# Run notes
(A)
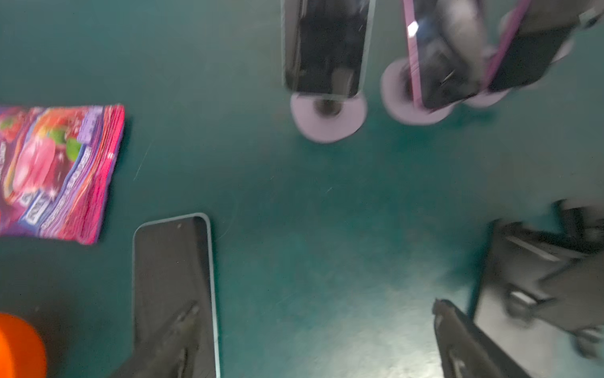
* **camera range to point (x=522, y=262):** 0.25 m
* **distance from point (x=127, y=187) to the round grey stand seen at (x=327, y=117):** 0.22 m
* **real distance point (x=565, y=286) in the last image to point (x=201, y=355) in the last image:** 0.28 m
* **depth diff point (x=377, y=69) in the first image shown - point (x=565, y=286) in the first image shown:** 0.14 m
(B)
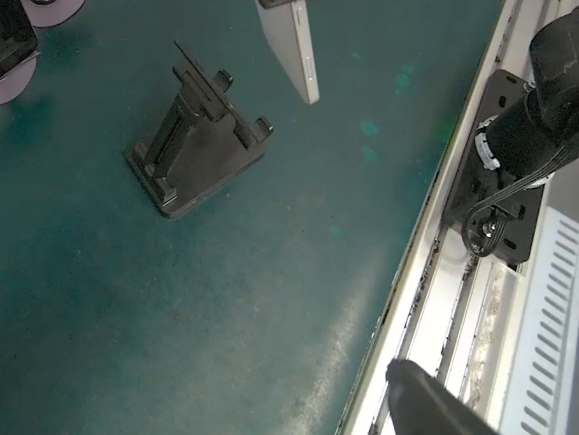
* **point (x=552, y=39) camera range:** 0.37 m
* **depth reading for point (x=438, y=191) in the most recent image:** 0.44 m
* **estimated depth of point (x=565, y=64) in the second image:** 0.36 m
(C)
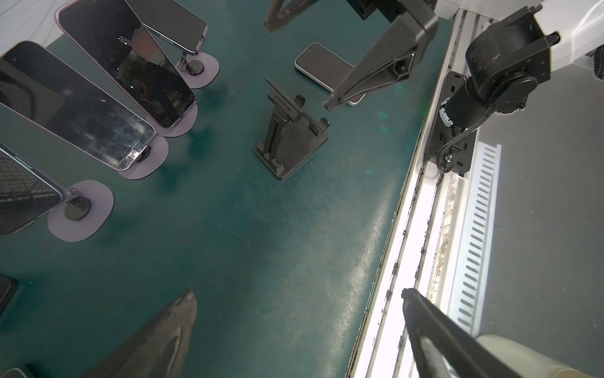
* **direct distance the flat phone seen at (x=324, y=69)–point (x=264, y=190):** 0.25 m
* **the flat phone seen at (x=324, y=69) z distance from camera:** 0.41 m
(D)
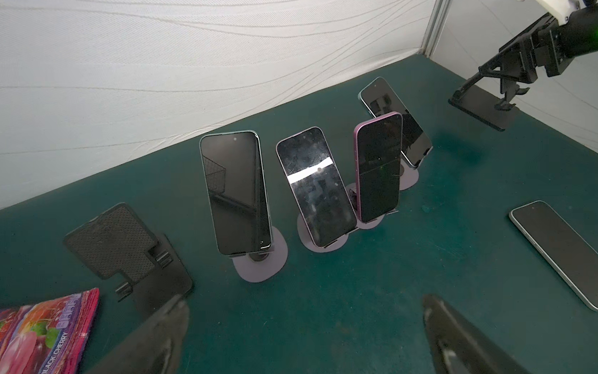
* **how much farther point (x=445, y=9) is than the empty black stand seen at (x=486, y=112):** 0.18 m
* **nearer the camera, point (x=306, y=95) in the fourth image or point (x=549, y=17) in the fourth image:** point (x=549, y=17) in the fourth image
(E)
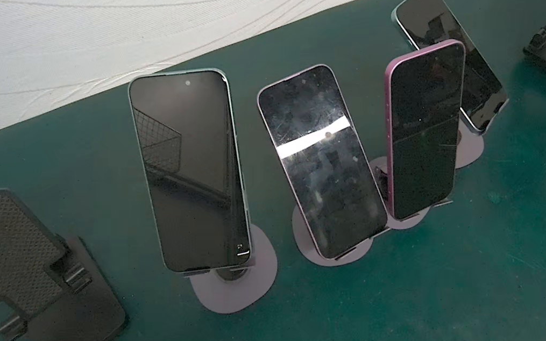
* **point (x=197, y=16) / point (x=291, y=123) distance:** 0.31 m
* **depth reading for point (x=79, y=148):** 0.47 m
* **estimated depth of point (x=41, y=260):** 0.31 m
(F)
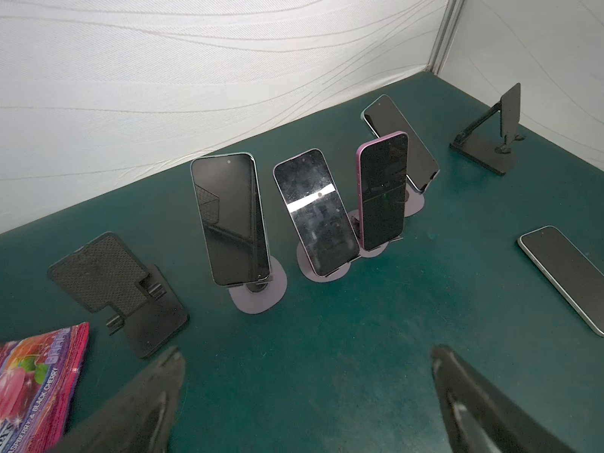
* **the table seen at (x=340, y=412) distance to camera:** 0.30 m
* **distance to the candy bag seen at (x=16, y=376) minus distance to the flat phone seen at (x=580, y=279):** -0.06 m
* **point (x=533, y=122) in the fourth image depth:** 0.52 m
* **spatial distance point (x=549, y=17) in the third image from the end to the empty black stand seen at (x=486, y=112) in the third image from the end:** 0.16 m
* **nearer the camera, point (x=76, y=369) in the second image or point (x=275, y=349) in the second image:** point (x=76, y=369) in the second image
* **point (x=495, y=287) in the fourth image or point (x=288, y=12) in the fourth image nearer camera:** point (x=495, y=287) in the fourth image
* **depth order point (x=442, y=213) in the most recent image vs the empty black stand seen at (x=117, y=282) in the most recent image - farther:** point (x=442, y=213) in the most recent image
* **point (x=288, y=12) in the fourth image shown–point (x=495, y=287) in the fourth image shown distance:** 0.56 m
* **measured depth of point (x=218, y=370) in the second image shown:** 0.33 m
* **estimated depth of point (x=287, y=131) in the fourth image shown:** 0.54 m
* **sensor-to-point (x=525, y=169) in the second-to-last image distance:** 0.39 m
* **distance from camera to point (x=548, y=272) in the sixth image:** 0.37 m
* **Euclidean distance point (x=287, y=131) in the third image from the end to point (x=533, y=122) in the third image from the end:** 0.55 m
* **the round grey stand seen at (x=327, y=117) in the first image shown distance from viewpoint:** 0.30 m
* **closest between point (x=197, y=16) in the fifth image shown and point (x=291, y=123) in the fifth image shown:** point (x=291, y=123) in the fifth image shown
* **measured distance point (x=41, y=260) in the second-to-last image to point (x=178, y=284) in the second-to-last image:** 0.11 m
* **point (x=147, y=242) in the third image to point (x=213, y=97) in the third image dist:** 0.25 m
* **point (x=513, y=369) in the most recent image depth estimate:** 0.31 m
